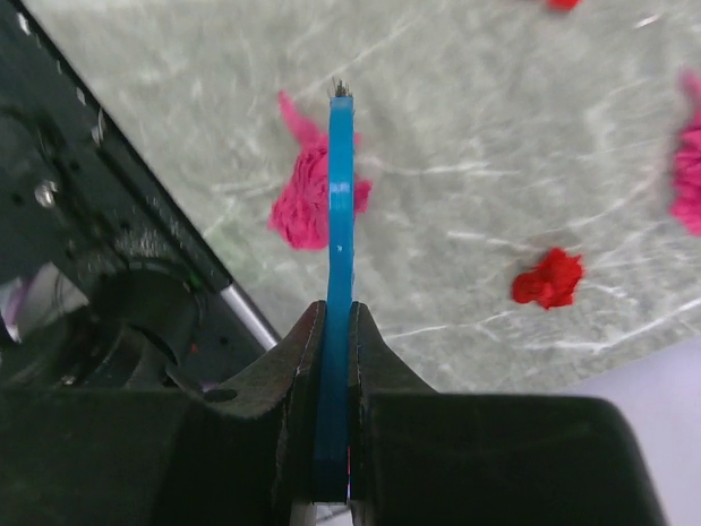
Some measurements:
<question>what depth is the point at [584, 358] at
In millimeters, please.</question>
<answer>roughly 363 millimeters</answer>
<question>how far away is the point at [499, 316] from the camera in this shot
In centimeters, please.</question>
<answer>roughly 33.2 centimeters</answer>
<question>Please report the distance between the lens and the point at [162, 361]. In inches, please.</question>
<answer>roughly 7.9 inches</answer>
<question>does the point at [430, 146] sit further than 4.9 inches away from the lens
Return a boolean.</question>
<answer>true</answer>
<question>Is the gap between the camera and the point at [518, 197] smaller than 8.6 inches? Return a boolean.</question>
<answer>false</answer>
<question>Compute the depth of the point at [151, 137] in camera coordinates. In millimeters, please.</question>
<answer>roughly 244 millimeters</answer>
